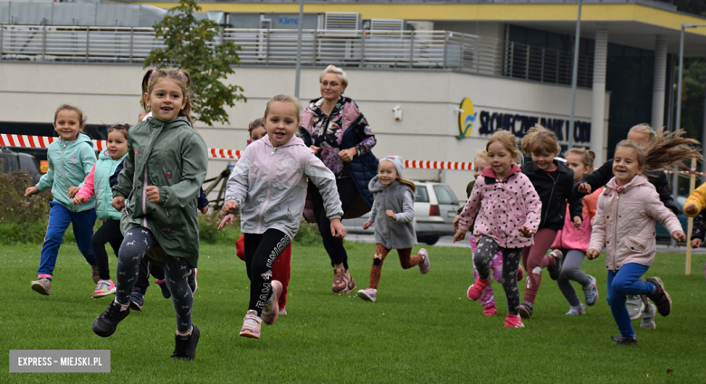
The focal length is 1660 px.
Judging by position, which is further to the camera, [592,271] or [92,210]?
[592,271]

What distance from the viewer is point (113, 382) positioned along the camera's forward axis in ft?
30.3

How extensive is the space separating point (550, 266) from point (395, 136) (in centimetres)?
4424

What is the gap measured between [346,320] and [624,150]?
2924mm

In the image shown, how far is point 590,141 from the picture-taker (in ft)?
232

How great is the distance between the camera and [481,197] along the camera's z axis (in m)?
15.1

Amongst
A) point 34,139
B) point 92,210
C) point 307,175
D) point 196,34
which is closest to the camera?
point 307,175

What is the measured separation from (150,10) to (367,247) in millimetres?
30529

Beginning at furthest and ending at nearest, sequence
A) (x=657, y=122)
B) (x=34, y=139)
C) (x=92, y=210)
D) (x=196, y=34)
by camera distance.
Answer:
1. (x=657, y=122)
2. (x=196, y=34)
3. (x=34, y=139)
4. (x=92, y=210)

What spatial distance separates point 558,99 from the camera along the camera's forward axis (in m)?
68.0

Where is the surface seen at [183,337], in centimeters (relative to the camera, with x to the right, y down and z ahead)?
(-107, 92, 1048)

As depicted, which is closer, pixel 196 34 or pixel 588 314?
pixel 588 314

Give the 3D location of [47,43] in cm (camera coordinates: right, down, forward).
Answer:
(-1198, -580, 6516)

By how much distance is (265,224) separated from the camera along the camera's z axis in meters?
11.8

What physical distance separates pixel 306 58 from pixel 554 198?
45843mm

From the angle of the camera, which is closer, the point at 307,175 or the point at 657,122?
the point at 307,175

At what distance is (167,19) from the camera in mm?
48434

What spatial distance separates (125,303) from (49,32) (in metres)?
56.3

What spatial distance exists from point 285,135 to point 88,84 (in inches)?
2121

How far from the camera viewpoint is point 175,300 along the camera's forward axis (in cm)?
1025

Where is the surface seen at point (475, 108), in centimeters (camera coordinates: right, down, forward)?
(454, -310, 6150)

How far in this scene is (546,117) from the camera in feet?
220

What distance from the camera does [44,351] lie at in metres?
10.3
